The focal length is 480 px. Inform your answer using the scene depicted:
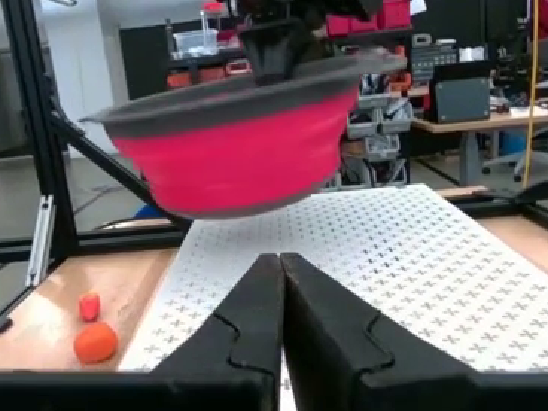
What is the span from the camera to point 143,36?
12.995ft

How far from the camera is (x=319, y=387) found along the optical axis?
0.247 ft

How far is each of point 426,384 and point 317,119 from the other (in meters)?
0.252

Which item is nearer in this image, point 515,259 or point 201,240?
point 515,259

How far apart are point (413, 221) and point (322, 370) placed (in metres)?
0.306

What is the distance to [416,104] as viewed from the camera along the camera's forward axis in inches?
91.39

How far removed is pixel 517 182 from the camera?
3664 millimetres

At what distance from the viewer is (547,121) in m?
2.140

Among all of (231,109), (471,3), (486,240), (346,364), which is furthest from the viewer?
(471,3)

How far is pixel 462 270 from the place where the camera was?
0.919 ft

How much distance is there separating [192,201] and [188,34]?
257.2 cm

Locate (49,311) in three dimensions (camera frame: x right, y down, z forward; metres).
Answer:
(-0.278, 0.132, 0.573)

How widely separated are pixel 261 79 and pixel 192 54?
7.342ft

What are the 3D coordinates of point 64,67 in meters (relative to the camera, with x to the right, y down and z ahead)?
(-2.208, -1.452, 4.823)

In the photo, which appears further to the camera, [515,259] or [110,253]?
[110,253]

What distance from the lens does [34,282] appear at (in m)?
0.662

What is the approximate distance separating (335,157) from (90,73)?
5140 mm

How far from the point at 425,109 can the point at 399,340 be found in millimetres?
2379

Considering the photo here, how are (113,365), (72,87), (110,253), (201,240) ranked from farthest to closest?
(72,87)
(110,253)
(113,365)
(201,240)

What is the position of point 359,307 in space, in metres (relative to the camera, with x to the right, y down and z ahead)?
(0.013, 0.016, 0.078)

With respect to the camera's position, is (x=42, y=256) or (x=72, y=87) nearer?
(x=42, y=256)

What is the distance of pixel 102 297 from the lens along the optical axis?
60.2 centimetres

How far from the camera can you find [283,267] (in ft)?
0.319
